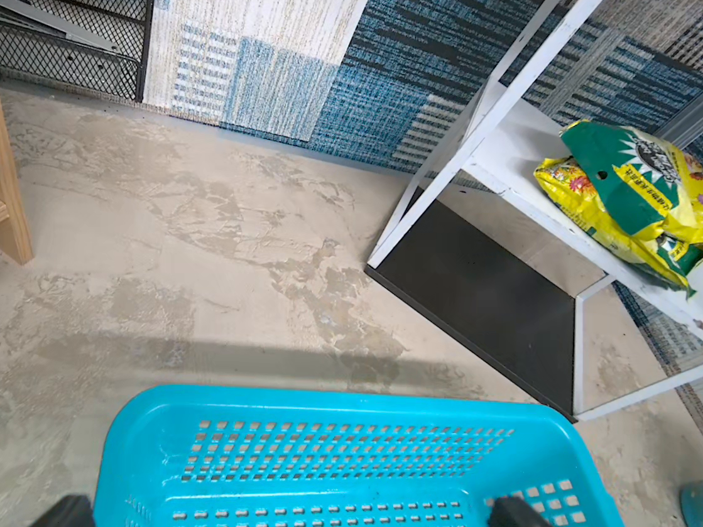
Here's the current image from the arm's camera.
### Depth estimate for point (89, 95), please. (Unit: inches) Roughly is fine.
19 in

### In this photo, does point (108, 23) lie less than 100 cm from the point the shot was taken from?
yes

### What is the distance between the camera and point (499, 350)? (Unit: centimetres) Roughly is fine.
53 cm

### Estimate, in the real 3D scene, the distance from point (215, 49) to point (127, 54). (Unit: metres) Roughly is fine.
0.14 m

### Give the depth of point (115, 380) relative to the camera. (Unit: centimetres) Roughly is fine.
31 cm

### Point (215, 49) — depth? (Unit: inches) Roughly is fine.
19 in

